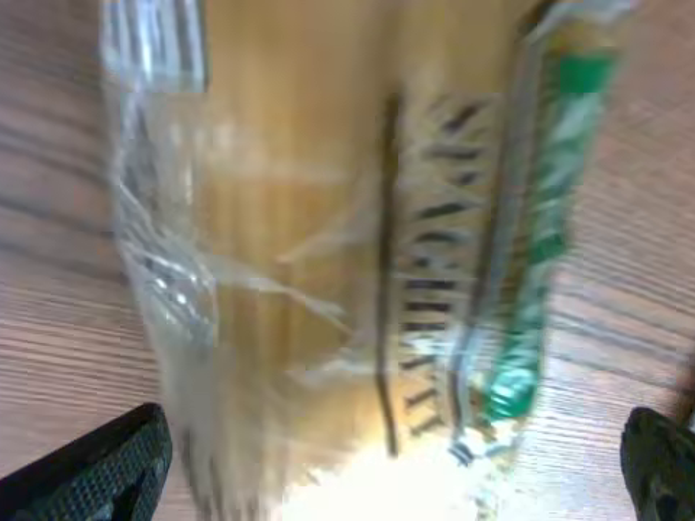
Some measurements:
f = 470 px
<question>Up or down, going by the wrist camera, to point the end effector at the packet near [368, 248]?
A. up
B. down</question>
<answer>A</answer>
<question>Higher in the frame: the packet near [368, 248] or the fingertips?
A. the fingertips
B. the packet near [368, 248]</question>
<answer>B</answer>
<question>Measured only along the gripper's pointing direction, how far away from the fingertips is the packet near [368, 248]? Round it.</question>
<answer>3 cm</answer>
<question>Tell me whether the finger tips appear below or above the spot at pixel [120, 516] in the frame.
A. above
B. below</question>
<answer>A</answer>
